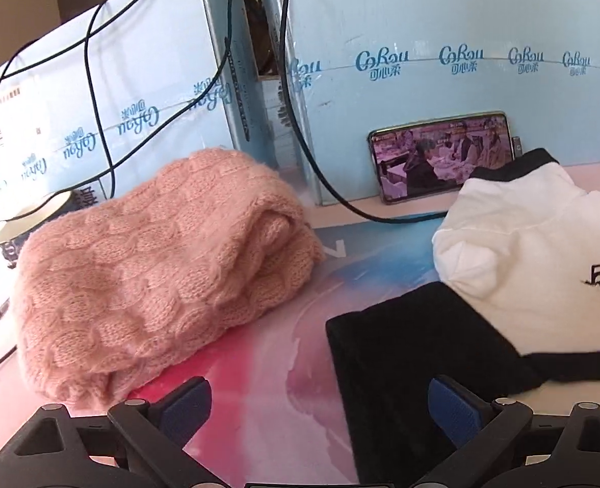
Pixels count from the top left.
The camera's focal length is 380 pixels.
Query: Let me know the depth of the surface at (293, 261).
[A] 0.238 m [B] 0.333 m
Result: [A] 0.238 m
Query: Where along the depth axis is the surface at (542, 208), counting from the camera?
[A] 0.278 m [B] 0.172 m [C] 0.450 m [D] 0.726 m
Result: [A] 0.278 m
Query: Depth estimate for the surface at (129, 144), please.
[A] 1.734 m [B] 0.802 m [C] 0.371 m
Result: [C] 0.371 m
